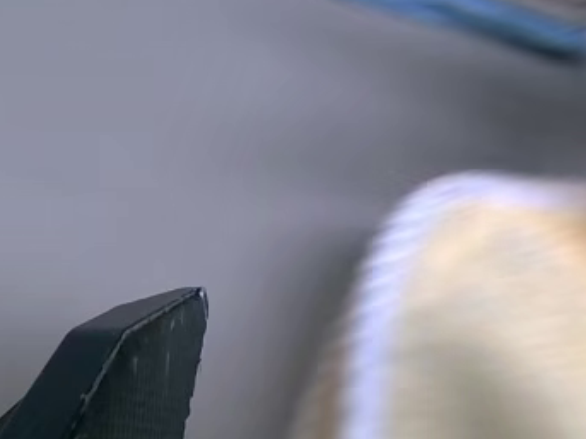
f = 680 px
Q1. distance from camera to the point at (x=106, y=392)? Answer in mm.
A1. about 70 millimeters

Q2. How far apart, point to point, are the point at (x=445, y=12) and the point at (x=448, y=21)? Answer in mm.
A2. about 5 millimeters

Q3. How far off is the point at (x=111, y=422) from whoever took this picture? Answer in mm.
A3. about 70 millimeters

